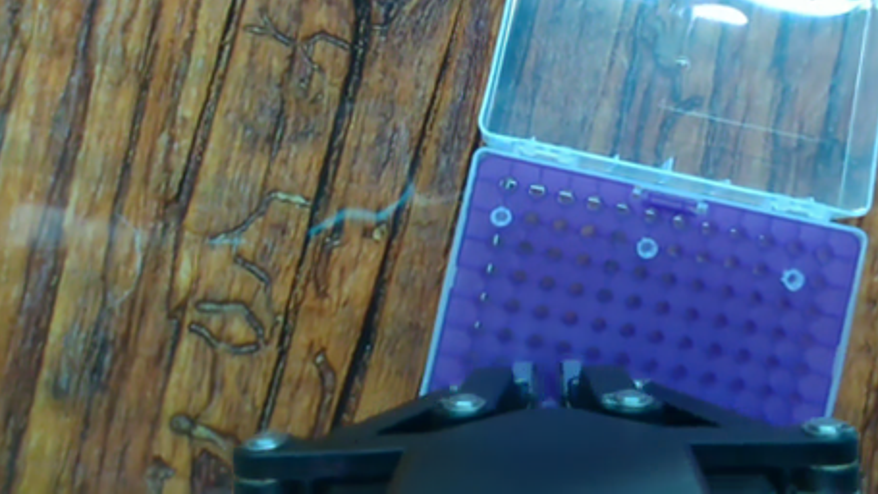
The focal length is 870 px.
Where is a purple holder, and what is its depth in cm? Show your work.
Location: (610, 273)
Opposite edges: (450, 269), (844, 352)
Span in pixels = sqrt((844 - 450)^2 + (352 - 269)^2) = 403 px
True span ≈ 12.1 cm
Depth = focal length * true span / span in pixels = 870 * 12.1 / 403 = 26.1 cm
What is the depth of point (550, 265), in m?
0.257
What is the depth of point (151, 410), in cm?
29.7
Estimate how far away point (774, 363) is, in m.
0.262
